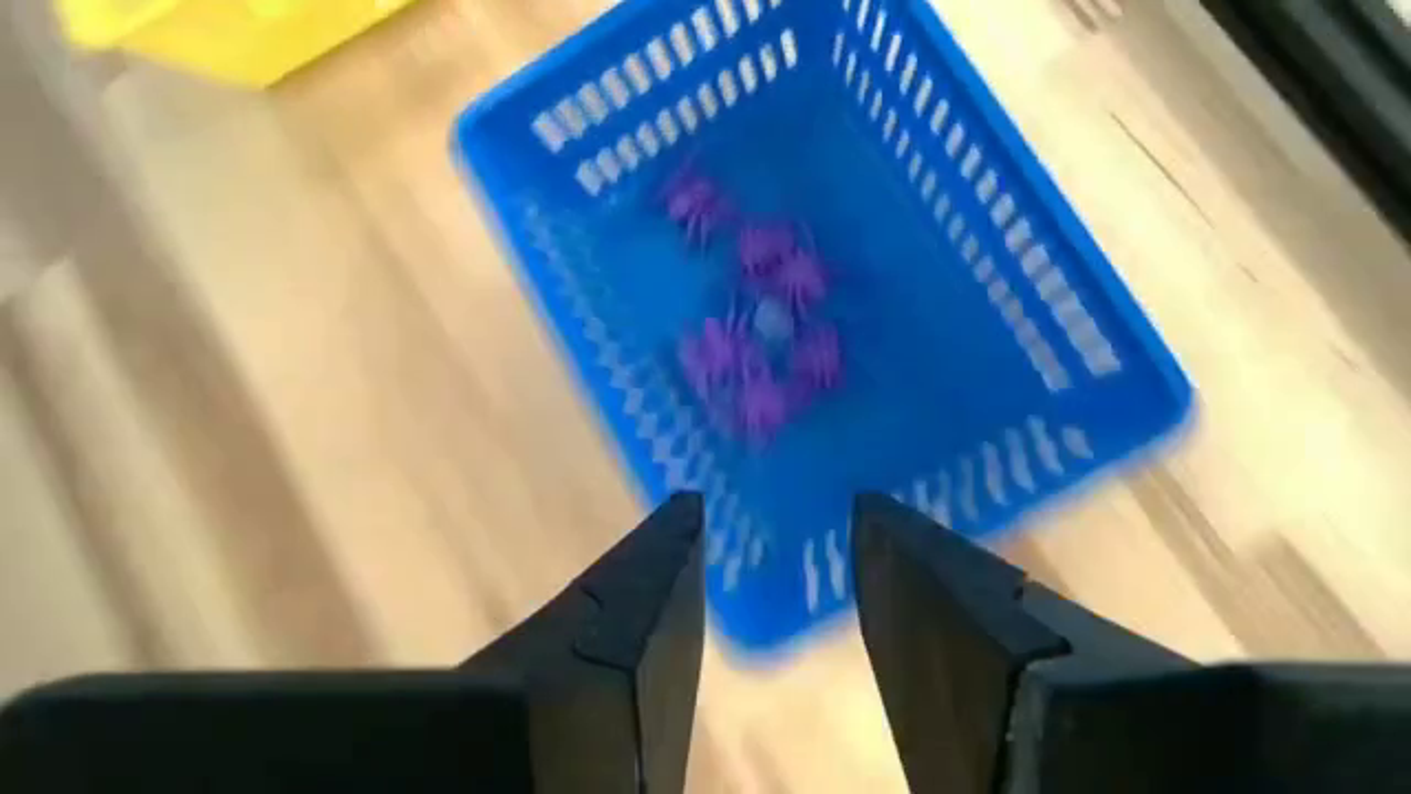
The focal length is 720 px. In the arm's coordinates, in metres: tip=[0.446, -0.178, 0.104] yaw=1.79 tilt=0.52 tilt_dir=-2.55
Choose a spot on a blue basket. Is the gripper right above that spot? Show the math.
Blue basket: pixel (1037, 331)
Where the gripper would land: (824, 504)
Error right in the picture ≈ 0.056 m
Error up in the picture ≈ 0.045 m
Picture right, in the arm's axes = (cos(yaw), sin(yaw)) = (cos(1.79), sin(1.79)) = (-0.217, 0.976)
Picture up, in the arm's axes = (-sin(yaw), cos(yaw)) = (-0.976, -0.217)
Move = error right × picture right + error up × picture up = 0.056 × (-0.217, 0.976) + 0.045 × (-0.976, -0.217) = (-0.056, 0.045) m
Goal = tip + move = (0.446, -0.178) + (-0.056, 0.045) = (0.390, -0.133) m
Length of the move = √((-0.056)² + 0.045²) = 0.072 m
Lined up (within 0.02 m)? 0.072 ≥ 0.02, so no
